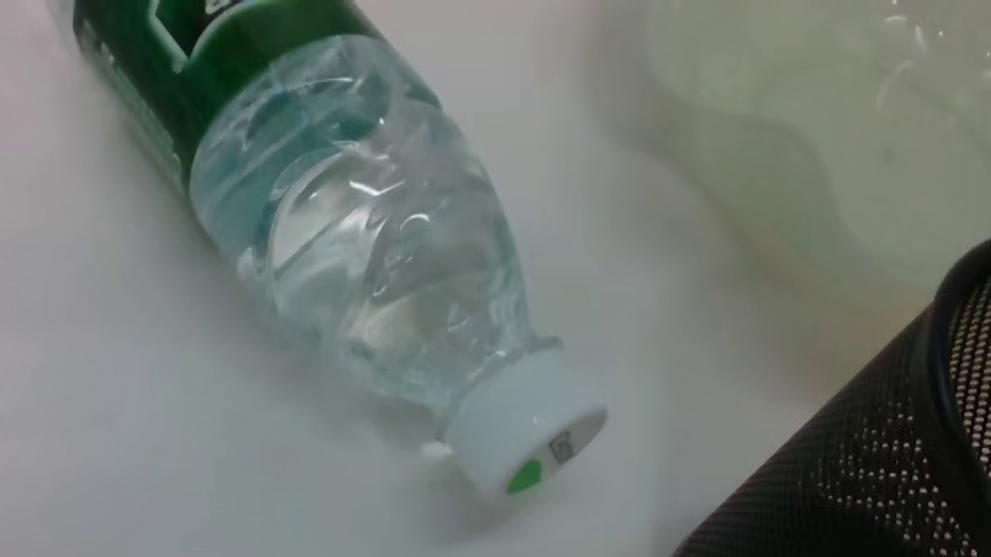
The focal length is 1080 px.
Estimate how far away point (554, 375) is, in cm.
21.7
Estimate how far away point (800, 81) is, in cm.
35.4
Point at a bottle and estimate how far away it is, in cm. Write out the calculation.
Pixel: (318, 159)
Edge pixels: (243, 280), (455, 128)
Apparent size = √((455 − 243)² + (280 − 128)²) = 261 px
Actual size ≈ 5.8 cm
Depth = focal length × actual size ÷ apparent size = 1080 × 5.8 ÷ 261 = 24.0 cm
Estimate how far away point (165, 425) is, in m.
0.24
